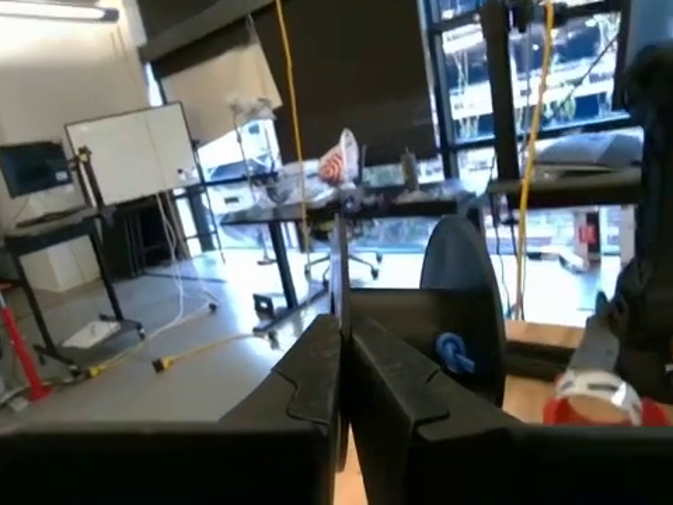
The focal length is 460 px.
Is the spot at (154, 241) nearer than 10 meters to the camera or not? Return a boolean.
Answer:
true
I need to know: is the spot at (240, 205) over 2 meters from the camera? Return a boolean.
Answer:
true
How far away from the viewer does the spot at (44, 369) sit? (Unit: m) No need to be exact.
Answer:
3.0 meters
At what distance from the camera does the spot at (296, 279) appear? (Unit: m) No need to be exact.
Answer:
3.6 meters
The spot at (296, 279) to the spot at (300, 45), how far? (Unit: m) No need to be exact.
Answer:
1.8 meters
Which is at less depth: the spot at (453, 104) or the spot at (83, 54)?
Answer:
the spot at (453, 104)
Give the 3D distance separating the spot at (240, 205) and the spot at (453, 104). (Unit: m) No need to be exact.
Answer:
1.5 meters
